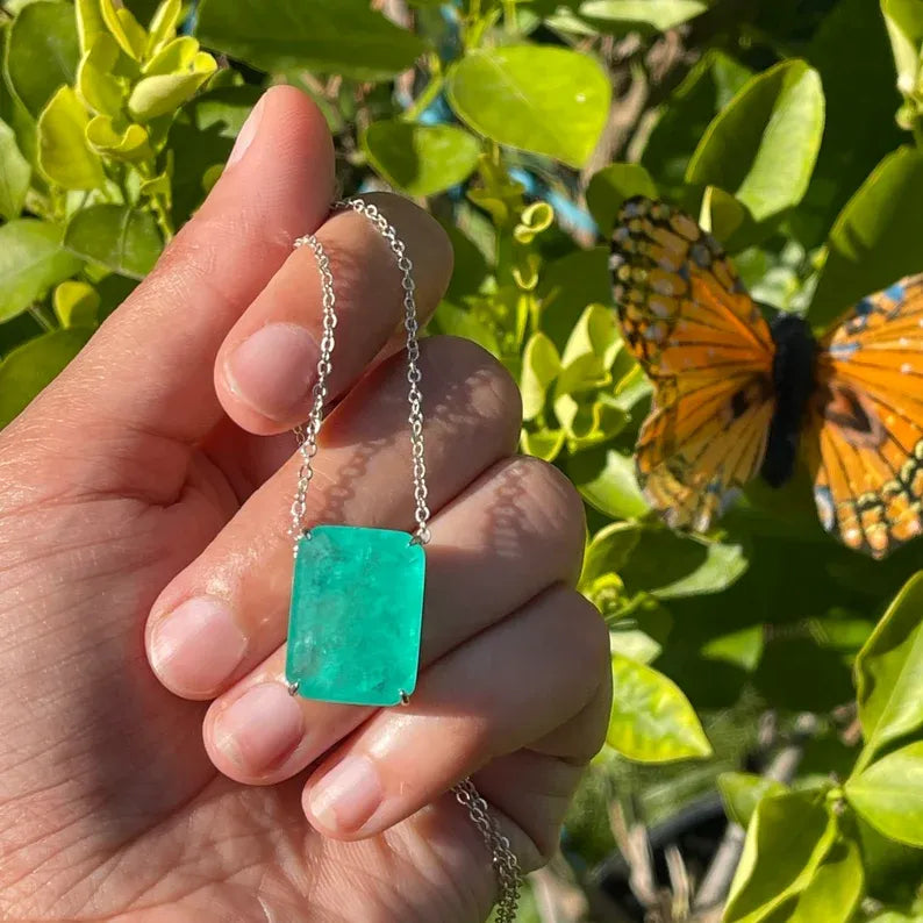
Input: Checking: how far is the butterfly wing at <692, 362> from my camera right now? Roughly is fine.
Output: about 28 centimeters
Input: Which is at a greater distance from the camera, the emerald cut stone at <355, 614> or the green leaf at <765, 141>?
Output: the green leaf
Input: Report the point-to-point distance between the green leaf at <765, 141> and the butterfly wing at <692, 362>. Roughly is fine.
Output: about 4 centimeters
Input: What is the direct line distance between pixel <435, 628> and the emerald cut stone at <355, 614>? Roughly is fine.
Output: about 2 centimeters
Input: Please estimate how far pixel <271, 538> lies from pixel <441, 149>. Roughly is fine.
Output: about 7 centimeters
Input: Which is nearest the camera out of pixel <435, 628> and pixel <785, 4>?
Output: pixel <435, 628>
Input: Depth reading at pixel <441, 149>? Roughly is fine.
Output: about 25 centimeters
